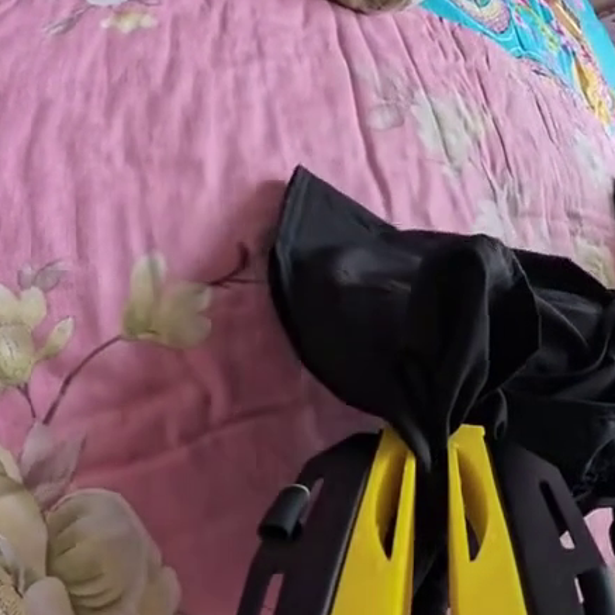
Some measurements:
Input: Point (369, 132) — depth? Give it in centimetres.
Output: 31.4 centimetres
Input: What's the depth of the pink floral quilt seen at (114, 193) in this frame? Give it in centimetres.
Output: 21.4 centimetres
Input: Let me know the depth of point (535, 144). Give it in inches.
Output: 18.2 inches
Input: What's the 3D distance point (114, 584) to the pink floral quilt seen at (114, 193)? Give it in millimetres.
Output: 197 millimetres
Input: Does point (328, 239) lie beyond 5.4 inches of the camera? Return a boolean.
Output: true
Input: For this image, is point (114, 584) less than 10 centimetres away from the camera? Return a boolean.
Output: false
